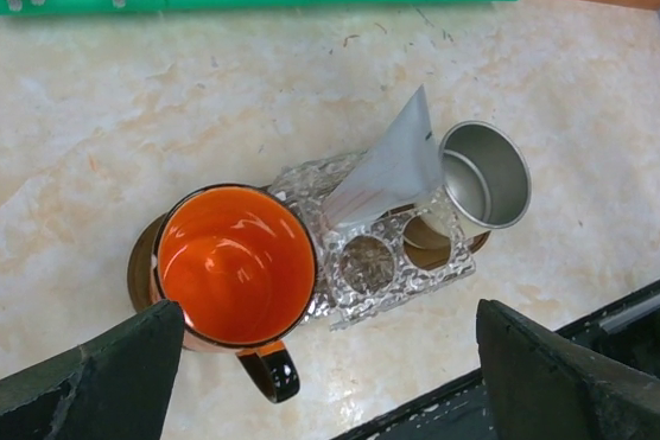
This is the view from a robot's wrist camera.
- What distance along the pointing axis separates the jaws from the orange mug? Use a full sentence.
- Only counting the approach direction, the orange mug is forward of the fingertip plane by 5.5 inches.
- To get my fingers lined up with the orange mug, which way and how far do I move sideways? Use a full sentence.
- The lateral move that lines the hand up with the orange mug is 2.5 inches left.
